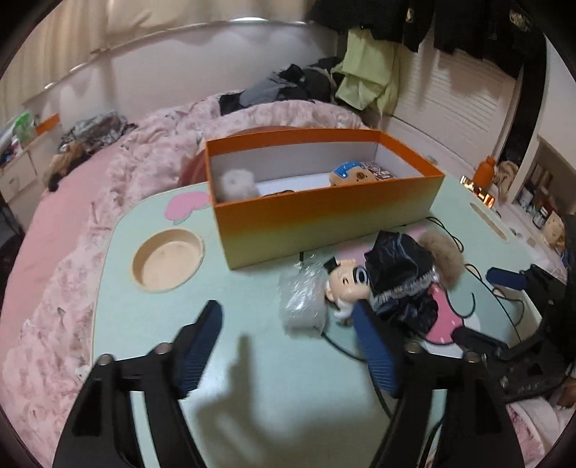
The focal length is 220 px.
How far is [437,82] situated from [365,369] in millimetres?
1087

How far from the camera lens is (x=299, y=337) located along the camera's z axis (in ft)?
0.474

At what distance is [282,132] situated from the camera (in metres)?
0.234

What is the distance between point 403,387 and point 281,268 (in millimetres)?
141

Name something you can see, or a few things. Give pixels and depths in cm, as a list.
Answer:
- box [324, 212]: 16.8 cm
- doll [347, 284]: 14.0 cm
- wrapped packet [302, 302]: 13.7 cm

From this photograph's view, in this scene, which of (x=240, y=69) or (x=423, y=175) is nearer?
(x=423, y=175)

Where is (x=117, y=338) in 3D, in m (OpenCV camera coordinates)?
(-0.137, 0.075, 0.128)

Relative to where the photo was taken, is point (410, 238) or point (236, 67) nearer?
point (410, 238)

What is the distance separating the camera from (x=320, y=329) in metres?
0.143

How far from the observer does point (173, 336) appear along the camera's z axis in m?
0.138

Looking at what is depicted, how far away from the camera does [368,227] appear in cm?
20.6

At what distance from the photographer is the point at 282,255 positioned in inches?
7.46

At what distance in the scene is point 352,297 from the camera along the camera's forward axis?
0.137 meters

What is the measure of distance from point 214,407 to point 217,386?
0.016 meters

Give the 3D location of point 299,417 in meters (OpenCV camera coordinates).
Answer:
(0.007, 0.105, 0.106)

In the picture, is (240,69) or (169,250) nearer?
(169,250)

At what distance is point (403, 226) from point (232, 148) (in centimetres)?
21.2

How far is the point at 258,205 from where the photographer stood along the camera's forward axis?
0.141 meters
